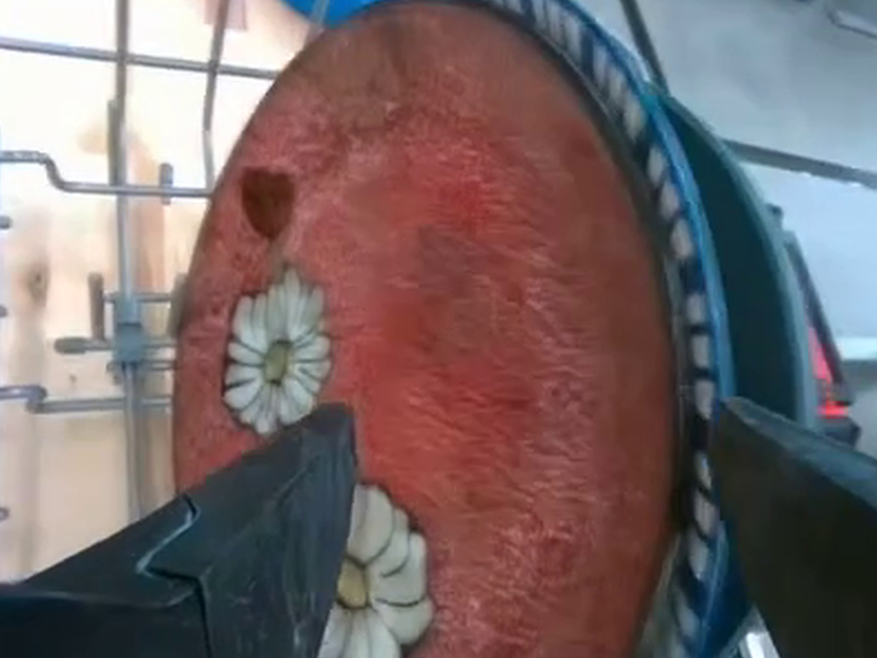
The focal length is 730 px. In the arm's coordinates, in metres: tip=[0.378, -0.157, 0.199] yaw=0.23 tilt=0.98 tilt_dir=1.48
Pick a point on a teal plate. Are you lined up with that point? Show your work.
Teal plate: at (736, 271)
Spot straight below the gripper: (279, 619)
Error right in the picture: about 0.041 m
Error up in the picture: about 0.041 m
Picture right, in the arm's axes = (cos(yaw), sin(yaw)) = (cos(0.23), sin(0.23)) = (0.974, 0.228)
Picture up, in the arm's axes = (-sin(yaw), cos(yaw)) = (-0.228, 0.974)
Move = error right * picture right + error up * picture up = 0.041 * (0.974, 0.228) + 0.041 * (-0.228, 0.974) = (0.031, 0.049) m
Target = tip + move = (0.378, -0.157) + (0.031, 0.049) = (0.409, -0.108) m
Distance to move = sqrt(0.031^2 + 0.049^2) = 0.058 m
Lined up (within 0.02 m)? 0.058 >= 0.02, so no
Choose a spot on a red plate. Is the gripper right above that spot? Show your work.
Red plate: at (444, 340)
Spot straight below the gripper: (279, 619)
Error right in the picture: about 0.008 m
Error up in the picture: about 0.053 m
Picture right, in the arm's axes = (cos(yaw), sin(yaw)) = (cos(0.23), sin(0.23)) = (0.974, 0.228)
Picture up, in the arm's axes = (-sin(yaw), cos(yaw)) = (-0.228, 0.974)
Move = error right * picture right + error up * picture up = 0.008 * (0.974, 0.228) + 0.053 * (-0.228, 0.974) = (-0.004, 0.053) m
Target = tip + move = (0.378, -0.157) + (-0.004, 0.053) = (0.374, -0.104) m
Distance to move = sqrt((-0.004)^2 + 0.053^2) = 0.053 m
Lined up (within 0.02 m)? 0.053 >= 0.02, so no
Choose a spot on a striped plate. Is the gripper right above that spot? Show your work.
Striped plate: at (661, 182)
Spot straight below the gripper: (279, 619)
Error right in the picture: about 0.019 m
Error up in the picture: about 0.049 m
Picture right, in the arm's axes = (cos(yaw), sin(yaw)) = (cos(0.23), sin(0.23)) = (0.974, 0.228)
Picture up, in the arm's axes = (-sin(yaw), cos(yaw)) = (-0.228, 0.974)
Move = error right * picture right + error up * picture up = 0.019 * (0.974, 0.228) + 0.049 * (-0.228, 0.974) = (0.007, 0.052) m
Target = tip + move = (0.378, -0.157) + (0.007, 0.052) = (0.385, -0.105) m
Distance to move = sqrt(0.007^2 + 0.052^2) = 0.052 m
Lined up (within 0.02 m)? 0.052 >= 0.02, so no
